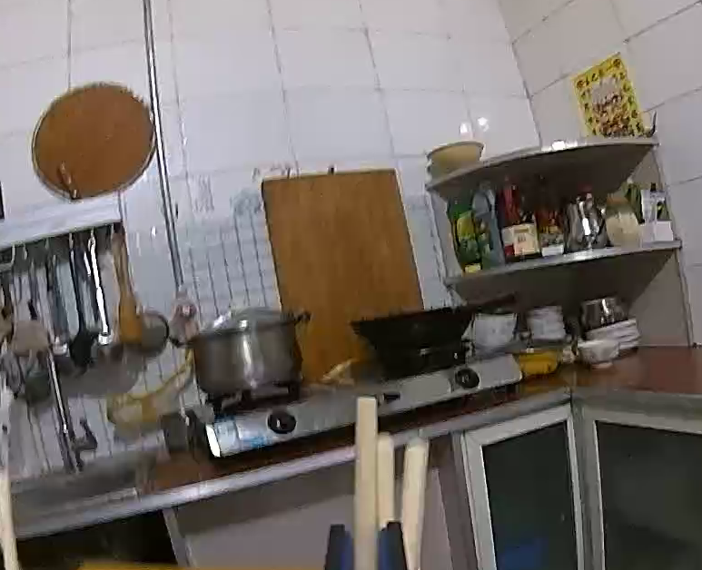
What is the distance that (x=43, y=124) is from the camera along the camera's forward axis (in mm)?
1428

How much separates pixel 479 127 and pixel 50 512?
1.764 m

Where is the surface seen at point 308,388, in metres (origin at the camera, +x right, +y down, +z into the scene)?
(-0.098, 0.235, 1.265)

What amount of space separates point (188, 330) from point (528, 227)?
3.320ft

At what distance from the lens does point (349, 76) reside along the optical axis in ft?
5.864

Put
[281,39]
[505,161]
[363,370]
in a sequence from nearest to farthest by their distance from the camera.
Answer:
[363,370] → [505,161] → [281,39]

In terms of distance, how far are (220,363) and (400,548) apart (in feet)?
3.612

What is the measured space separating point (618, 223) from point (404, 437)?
92.5cm

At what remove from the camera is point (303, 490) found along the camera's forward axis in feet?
3.368

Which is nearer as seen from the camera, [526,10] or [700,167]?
[700,167]

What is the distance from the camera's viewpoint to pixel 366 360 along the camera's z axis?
5.102ft

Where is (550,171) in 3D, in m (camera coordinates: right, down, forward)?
(0.614, -0.375, 1.654)

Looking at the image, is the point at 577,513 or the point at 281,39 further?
the point at 281,39

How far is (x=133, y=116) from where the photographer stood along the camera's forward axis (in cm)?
150.7

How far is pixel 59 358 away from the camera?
1.277 m

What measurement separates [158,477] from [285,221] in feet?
2.799

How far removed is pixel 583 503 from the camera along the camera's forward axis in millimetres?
1168

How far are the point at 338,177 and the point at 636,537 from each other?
128.9 cm

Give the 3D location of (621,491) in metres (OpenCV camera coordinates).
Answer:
(0.613, 0.441, 1.088)

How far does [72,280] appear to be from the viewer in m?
1.372

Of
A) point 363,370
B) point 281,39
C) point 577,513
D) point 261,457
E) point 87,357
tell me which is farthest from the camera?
point 281,39

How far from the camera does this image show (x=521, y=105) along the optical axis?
2016 millimetres

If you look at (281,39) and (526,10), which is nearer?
(281,39)
